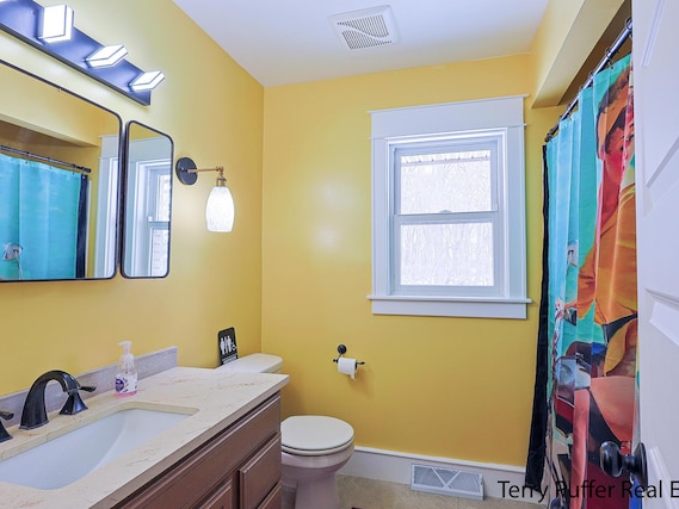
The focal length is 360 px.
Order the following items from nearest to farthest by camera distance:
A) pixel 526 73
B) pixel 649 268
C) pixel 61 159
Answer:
pixel 649 268
pixel 61 159
pixel 526 73

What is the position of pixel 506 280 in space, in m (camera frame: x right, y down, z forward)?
(0.94, 0.15, 2.01)

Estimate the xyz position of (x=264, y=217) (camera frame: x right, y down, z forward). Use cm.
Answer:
(-49, -25, 244)

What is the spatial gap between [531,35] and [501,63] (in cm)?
21

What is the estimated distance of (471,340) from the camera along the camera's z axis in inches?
80.2

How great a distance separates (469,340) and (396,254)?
2.15ft

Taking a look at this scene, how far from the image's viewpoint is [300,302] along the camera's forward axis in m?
2.36

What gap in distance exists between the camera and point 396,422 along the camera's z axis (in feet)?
7.06

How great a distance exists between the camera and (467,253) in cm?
214

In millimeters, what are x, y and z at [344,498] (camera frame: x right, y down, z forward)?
(29, 1314, 1961)

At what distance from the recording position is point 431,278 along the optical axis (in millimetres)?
2199

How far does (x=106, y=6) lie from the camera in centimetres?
137

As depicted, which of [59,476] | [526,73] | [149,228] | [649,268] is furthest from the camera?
[526,73]

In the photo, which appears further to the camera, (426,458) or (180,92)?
(426,458)

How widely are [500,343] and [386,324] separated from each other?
2.13 ft

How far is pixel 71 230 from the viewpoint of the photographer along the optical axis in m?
1.22

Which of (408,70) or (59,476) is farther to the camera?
(408,70)

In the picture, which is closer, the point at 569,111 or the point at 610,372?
the point at 610,372

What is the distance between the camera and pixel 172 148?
5.39 ft

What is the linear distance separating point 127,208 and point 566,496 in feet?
6.59

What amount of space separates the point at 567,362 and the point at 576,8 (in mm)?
1306

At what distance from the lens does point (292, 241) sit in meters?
2.39

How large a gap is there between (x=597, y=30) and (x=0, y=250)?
202 cm
